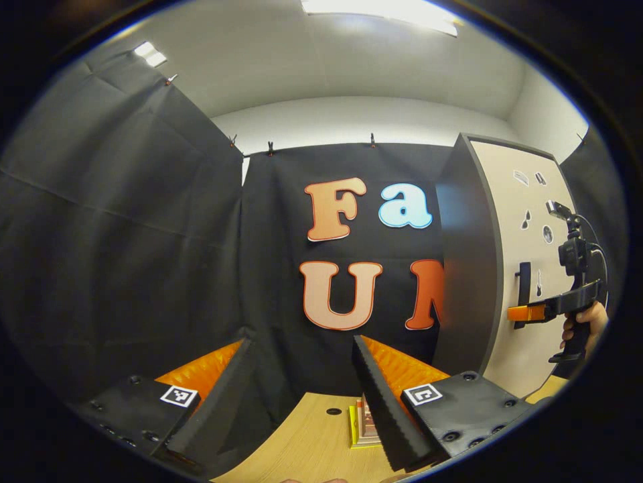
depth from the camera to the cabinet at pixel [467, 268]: 0.469 m
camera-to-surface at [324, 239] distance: 0.870 m
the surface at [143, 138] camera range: 0.366 m
